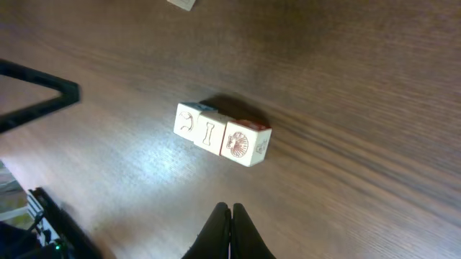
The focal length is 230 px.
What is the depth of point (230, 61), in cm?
22.0
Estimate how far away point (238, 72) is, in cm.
21.6
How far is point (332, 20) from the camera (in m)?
0.17
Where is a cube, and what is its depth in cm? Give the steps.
Pixel: (247, 135)
Edges: (224, 136), (266, 148)
Apparent size = √((266 − 224)² + (148 − 136)²) = 44 px
Actual size ≈ 3.8 cm
Depth = focal length × actual size / apparent size = 230 × 3.8 / 44 = 19.9 cm
